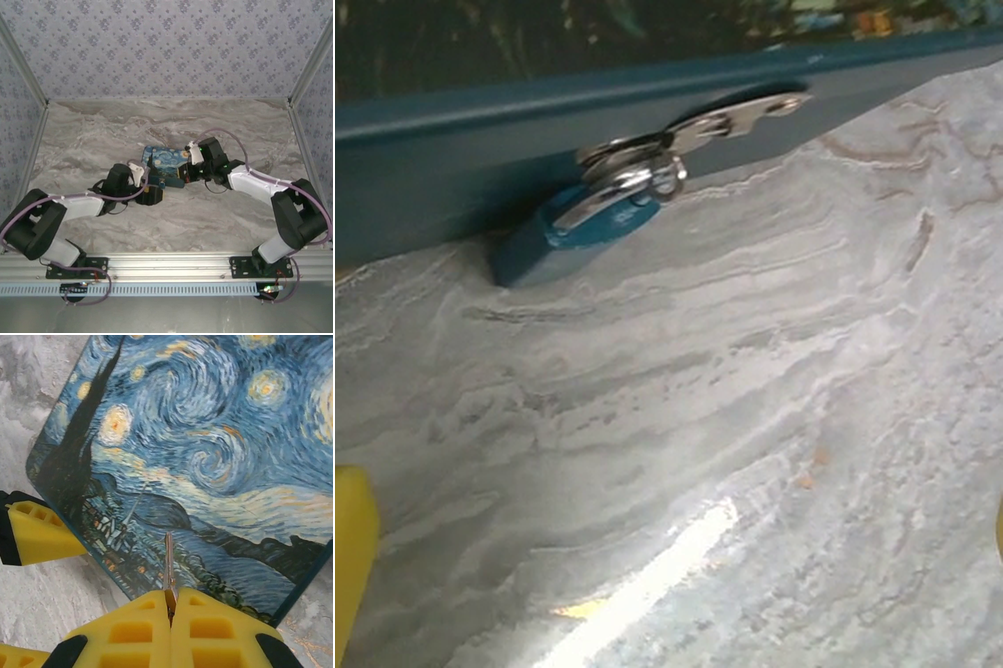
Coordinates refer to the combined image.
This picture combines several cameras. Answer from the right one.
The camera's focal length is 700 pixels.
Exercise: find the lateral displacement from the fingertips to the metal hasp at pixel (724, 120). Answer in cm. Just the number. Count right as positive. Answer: 0.5
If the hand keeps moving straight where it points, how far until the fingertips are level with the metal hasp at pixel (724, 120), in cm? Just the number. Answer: 1.7
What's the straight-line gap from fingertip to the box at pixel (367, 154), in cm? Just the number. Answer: 6.2
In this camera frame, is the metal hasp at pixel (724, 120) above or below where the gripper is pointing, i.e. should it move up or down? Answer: up
